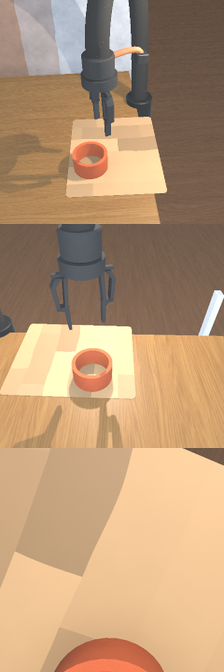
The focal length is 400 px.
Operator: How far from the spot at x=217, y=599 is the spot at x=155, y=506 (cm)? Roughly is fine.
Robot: 8cm
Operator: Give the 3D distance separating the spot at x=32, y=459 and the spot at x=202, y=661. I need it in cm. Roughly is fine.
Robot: 19cm
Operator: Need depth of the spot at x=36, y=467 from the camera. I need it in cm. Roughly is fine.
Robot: 29cm
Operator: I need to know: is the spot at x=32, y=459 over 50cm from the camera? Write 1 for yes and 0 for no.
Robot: 0
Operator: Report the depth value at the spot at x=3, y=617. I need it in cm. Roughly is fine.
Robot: 30cm
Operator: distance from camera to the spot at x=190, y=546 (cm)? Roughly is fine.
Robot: 29cm
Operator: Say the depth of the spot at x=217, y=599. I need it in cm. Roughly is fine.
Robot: 29cm
